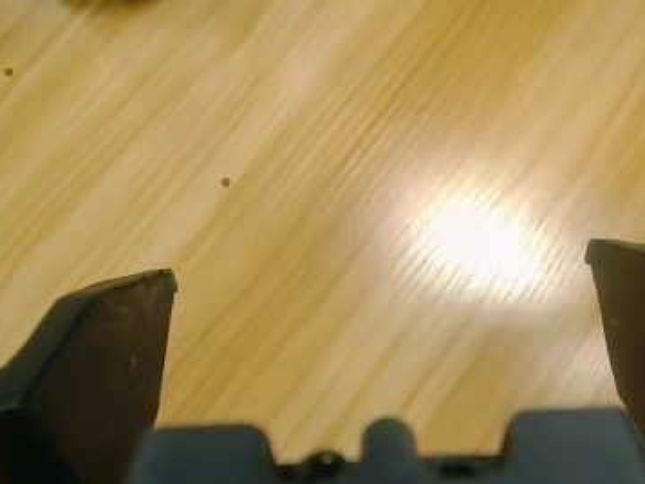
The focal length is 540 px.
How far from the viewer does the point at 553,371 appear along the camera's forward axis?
0.751 feet

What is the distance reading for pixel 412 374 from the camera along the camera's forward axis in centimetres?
22.5

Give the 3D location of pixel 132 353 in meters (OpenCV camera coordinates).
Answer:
(-0.036, 0.021, 0.103)

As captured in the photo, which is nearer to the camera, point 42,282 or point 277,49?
point 42,282

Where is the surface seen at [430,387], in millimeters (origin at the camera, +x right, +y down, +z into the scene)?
(47, 63, 225)

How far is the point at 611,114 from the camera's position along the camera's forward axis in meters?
0.26

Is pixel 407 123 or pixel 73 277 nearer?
pixel 73 277

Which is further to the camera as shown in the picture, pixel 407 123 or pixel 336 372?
pixel 407 123

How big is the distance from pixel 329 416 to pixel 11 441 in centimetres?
15.9

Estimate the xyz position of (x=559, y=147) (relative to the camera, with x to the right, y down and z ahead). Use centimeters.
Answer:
(11.2, -4.5, 25.2)

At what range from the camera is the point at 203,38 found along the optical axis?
25.1cm

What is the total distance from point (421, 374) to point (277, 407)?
63mm

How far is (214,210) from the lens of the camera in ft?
0.77

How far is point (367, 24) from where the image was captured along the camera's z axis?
10.16 inches

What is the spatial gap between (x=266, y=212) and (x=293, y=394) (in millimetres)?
79

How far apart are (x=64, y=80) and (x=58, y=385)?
0.20 m

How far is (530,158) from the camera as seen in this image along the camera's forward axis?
250 millimetres

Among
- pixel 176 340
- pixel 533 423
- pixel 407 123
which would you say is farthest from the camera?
pixel 407 123

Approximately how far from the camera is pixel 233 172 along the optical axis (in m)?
0.24

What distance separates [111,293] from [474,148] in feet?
0.63

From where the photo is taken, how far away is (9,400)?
0.07 m

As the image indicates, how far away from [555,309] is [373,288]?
0.279 ft

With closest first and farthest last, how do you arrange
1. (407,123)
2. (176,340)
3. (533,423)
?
(533,423)
(176,340)
(407,123)
